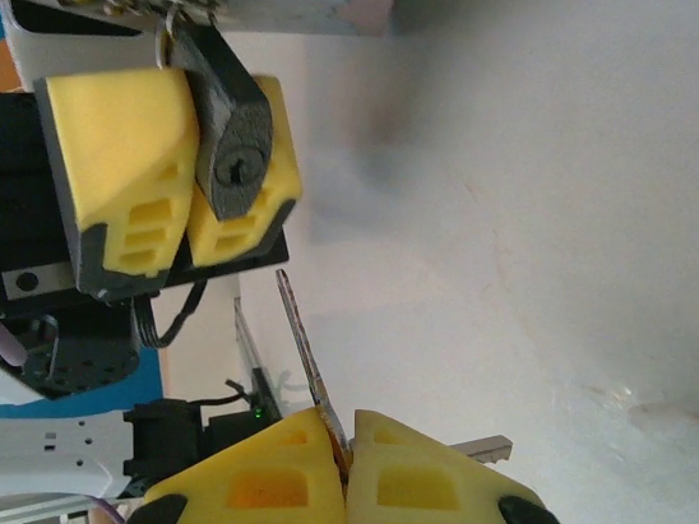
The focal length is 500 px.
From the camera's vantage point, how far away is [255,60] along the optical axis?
0.456m

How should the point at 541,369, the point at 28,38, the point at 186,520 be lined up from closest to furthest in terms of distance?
the point at 186,520
the point at 541,369
the point at 28,38

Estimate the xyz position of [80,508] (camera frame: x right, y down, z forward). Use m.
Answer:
(-0.427, 0.392, 0.780)

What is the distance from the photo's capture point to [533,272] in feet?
0.394

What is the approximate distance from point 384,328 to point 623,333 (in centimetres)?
12.3

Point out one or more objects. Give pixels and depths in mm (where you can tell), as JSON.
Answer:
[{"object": "padlock", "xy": [236, 147], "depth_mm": 103}, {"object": "key", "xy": [304, 356]}]

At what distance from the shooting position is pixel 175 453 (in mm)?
453

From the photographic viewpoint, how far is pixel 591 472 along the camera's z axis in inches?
4.26

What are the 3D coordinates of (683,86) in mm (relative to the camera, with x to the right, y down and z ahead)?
(54, -28, 81)

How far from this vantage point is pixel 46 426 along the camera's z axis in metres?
0.408

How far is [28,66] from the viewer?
0.155m

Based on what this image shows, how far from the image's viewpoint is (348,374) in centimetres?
26.8

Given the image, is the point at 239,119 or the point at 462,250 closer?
the point at 239,119

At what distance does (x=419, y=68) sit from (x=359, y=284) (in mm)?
108

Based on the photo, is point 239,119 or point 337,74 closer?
point 239,119

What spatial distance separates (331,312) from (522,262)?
7.07 inches

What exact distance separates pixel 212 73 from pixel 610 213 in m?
0.081

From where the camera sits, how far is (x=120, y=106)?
0.104 metres
